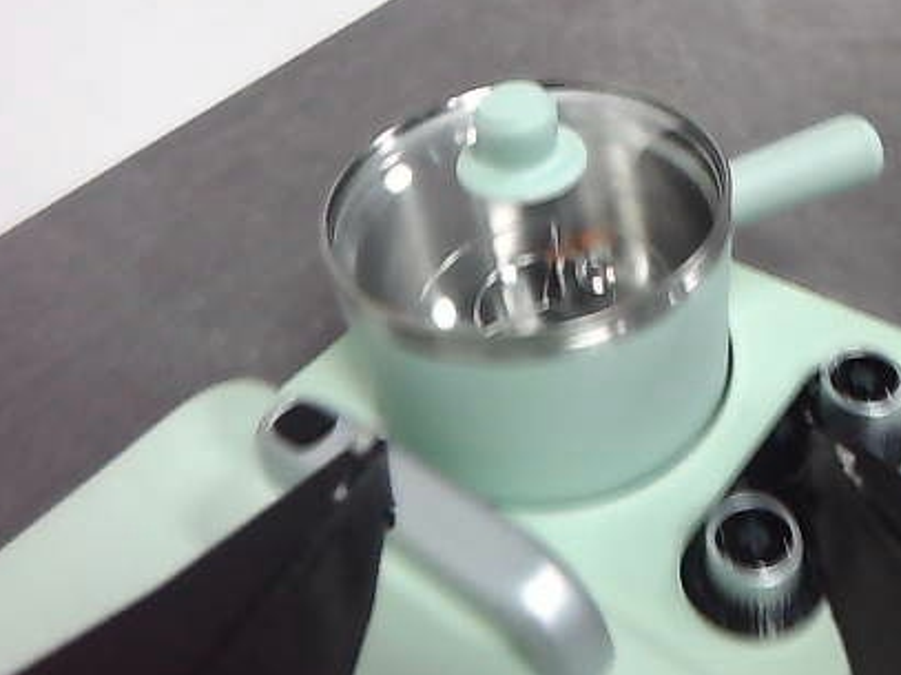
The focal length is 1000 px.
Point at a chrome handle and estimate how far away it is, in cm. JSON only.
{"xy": [474, 556], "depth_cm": 29.2}
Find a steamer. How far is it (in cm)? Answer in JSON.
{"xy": [541, 379], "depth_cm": 34.0}
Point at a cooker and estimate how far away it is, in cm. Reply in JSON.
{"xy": [539, 432], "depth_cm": 35.6}
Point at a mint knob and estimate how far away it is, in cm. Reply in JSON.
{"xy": [519, 144], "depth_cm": 36.2}
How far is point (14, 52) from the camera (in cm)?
61.8
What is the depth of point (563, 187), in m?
0.363
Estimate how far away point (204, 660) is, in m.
0.076
